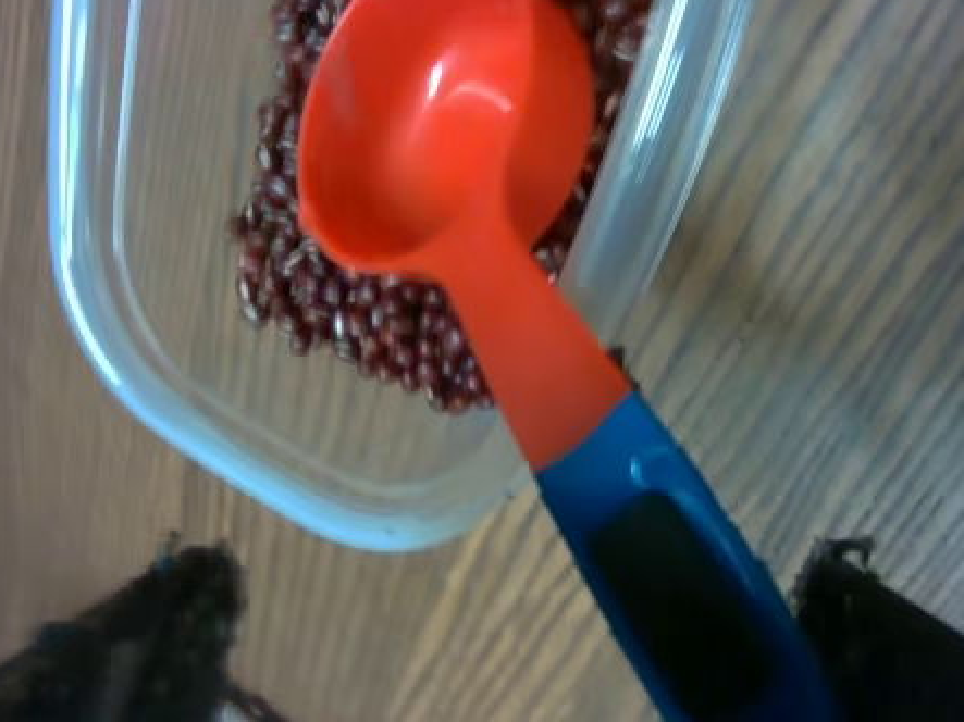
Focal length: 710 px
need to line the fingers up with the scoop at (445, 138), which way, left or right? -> left
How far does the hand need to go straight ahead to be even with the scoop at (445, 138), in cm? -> 8.1 centimetres
